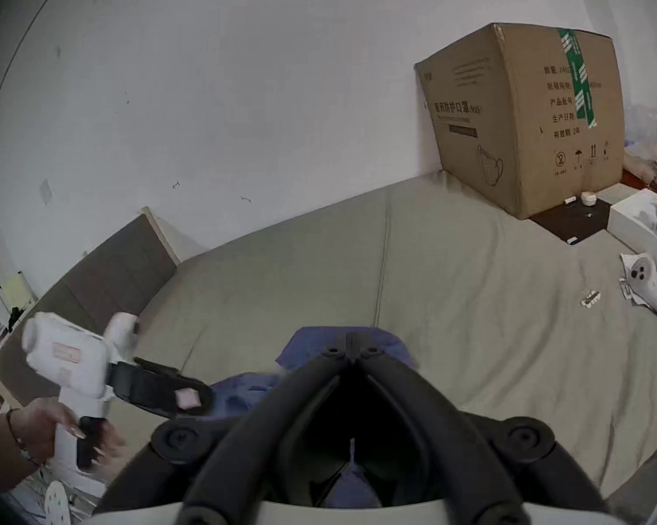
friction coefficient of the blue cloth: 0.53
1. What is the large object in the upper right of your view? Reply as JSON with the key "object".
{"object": "cardboard box"}
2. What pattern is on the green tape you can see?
White diagonal stripes
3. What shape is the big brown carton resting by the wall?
It is a rectangular box shape.
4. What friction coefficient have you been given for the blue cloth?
0.53
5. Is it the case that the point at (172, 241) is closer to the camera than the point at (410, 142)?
No
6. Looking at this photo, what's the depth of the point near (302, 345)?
Looking through the camera, the point near (302, 345) is about 45.3cm away.
